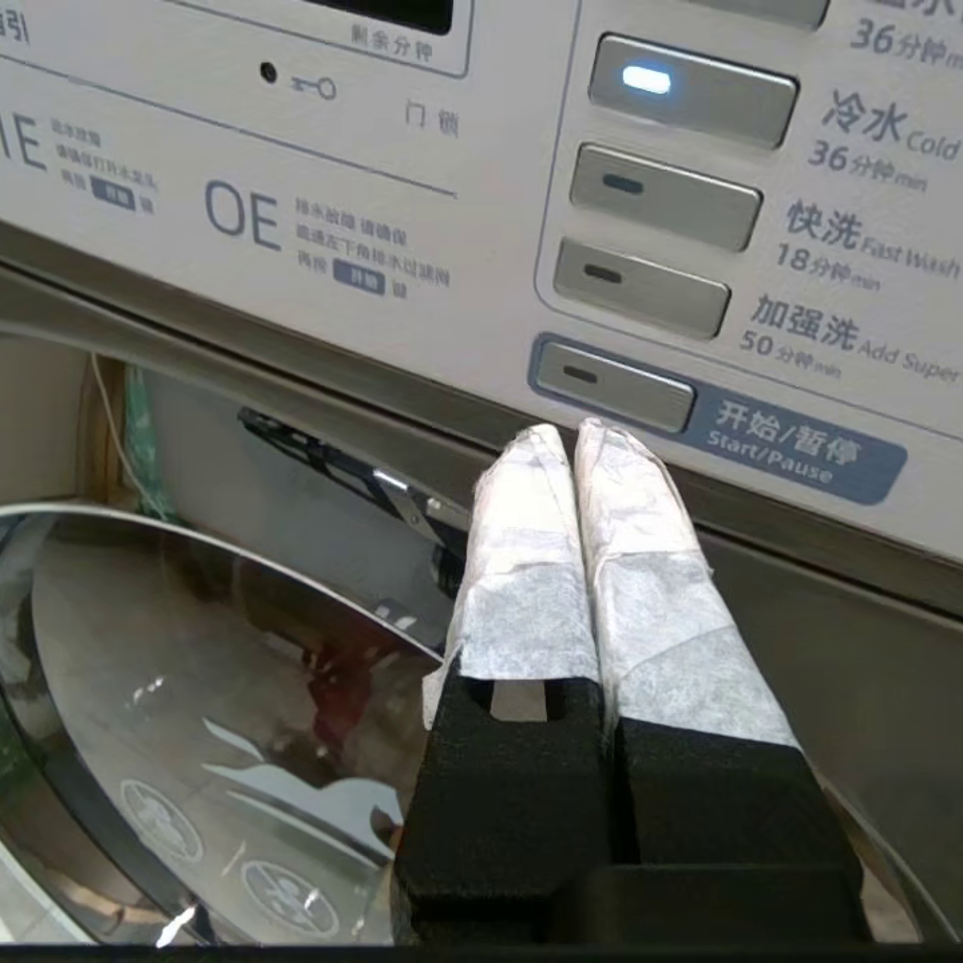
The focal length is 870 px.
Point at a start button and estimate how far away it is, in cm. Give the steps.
Position in the image: (615, 389)
Edge pixels: (535, 361), (691, 414)
Size in pixels = √((691 − 535)² + (414 − 361)²) = 165 px
True size ≈ 3.0 cm
Distance from the camera = focal length × true size / size in pixels = 870 × 3.0 / 165 = 15.8 cm
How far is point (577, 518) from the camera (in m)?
0.12
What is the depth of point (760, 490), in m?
0.16
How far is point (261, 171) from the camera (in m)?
0.16
